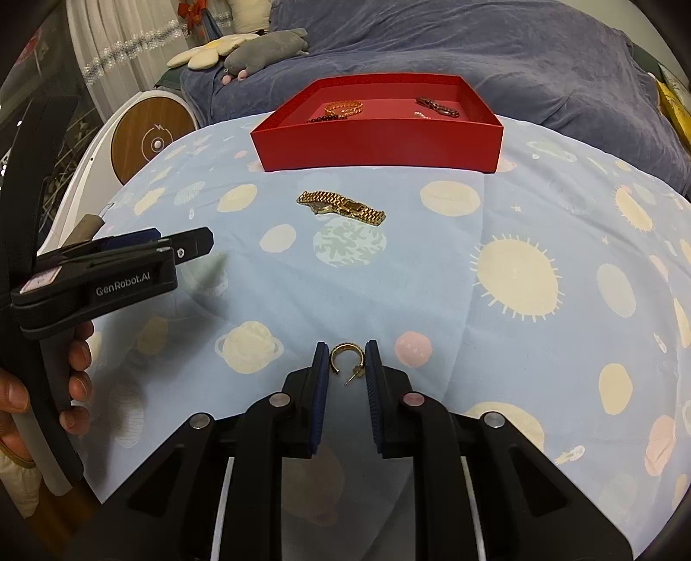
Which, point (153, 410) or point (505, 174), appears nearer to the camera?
point (153, 410)

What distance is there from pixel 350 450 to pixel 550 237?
0.20 m

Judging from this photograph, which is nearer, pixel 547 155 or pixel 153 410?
pixel 153 410

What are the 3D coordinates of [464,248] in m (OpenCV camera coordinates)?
(0.078, -0.021, 0.164)

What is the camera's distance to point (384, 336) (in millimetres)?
138

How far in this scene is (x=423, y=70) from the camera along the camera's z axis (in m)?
0.60

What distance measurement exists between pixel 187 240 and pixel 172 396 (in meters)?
0.10

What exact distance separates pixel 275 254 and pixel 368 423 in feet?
0.43

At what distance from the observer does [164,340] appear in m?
0.16

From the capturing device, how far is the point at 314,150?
233mm

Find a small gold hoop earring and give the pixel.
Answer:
(346, 346)

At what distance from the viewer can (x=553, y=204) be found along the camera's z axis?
17.5 centimetres

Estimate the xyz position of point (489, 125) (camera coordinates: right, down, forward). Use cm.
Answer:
(12.0, -13.0, 17.2)

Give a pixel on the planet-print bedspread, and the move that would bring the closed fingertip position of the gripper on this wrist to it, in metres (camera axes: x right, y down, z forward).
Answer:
(518,345), offset (0.093, -0.001, -0.010)

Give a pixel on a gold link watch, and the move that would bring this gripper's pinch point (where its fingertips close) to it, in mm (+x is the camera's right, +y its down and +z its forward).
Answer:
(341,207), offset (-4, -92, 72)

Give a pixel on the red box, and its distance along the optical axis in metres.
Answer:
(380, 147), 0.218 metres

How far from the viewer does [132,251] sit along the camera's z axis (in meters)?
0.09

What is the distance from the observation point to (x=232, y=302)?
16.7cm

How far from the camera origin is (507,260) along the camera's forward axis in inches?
6.00

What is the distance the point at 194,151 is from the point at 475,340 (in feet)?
1.64

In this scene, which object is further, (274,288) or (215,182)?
(215,182)
